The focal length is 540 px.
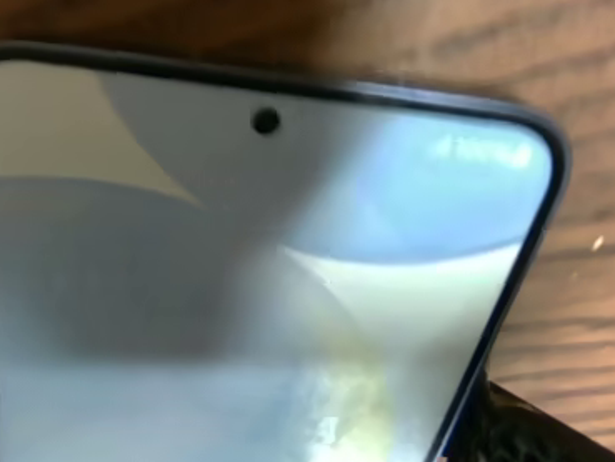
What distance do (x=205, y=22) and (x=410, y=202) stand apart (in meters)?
0.04

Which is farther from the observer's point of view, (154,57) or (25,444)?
(25,444)

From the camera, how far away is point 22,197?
67 millimetres

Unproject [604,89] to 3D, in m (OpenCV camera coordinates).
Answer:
(0.038, -0.019, 0.076)

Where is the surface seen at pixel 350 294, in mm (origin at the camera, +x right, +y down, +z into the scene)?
(6, 9, 81)

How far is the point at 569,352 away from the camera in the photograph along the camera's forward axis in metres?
0.10

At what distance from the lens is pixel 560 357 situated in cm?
10.0

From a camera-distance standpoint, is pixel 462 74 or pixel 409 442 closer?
pixel 462 74

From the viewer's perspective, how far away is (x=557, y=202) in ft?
0.27

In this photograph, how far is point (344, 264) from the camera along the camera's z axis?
0.08 m

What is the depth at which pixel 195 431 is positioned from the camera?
9.0cm

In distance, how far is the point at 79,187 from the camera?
0.07m

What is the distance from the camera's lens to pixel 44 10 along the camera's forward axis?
0.06 metres

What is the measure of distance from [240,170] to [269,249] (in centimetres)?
1.2

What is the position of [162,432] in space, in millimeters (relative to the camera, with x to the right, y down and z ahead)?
(-24, 34, 89)

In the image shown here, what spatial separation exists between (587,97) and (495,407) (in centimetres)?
4.8

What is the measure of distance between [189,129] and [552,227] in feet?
0.18

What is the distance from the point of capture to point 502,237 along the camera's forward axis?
3.20 inches

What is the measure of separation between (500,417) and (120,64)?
76mm

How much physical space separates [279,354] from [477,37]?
0.05 metres
